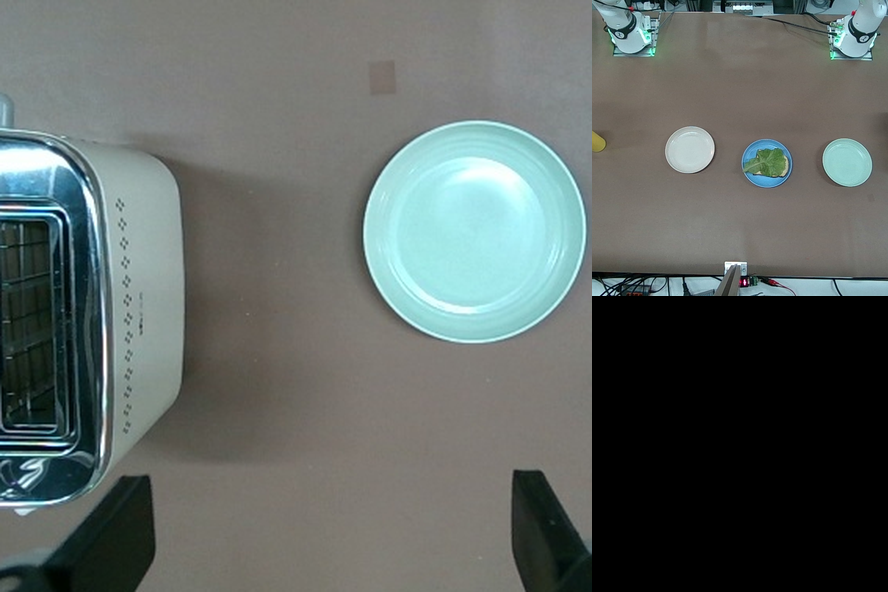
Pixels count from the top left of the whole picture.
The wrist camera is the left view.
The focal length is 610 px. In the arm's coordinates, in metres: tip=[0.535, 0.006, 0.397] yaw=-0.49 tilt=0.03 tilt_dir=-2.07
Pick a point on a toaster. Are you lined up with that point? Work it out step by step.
Toaster: pixel (140, 298)
Spot straight below the gripper: (364, 272)
Gap right in the picture: about -0.161 m
Gap up in the picture: about 0.002 m
Picture right, in the arm's axes = (cos(yaw), sin(yaw)) = (cos(-0.49), sin(-0.49)) = (0.882, -0.471)
Picture up, in the arm's axes = (-sin(yaw), cos(yaw)) = (0.471, 0.882)
Move = gap right * picture right + gap up * picture up = -0.161 * (0.882, -0.471) + 0.002 * (0.471, 0.882) = (-0.141, 0.078) m
New position = tip + move = (0.535, 0.006) + (-0.141, 0.078) = (0.394, 0.084) m
Length of the move = sqrt((-0.141)^2 + 0.078^2) = 0.161 m
Lined up (within 0.02 m)? 0.161 >= 0.02, so no
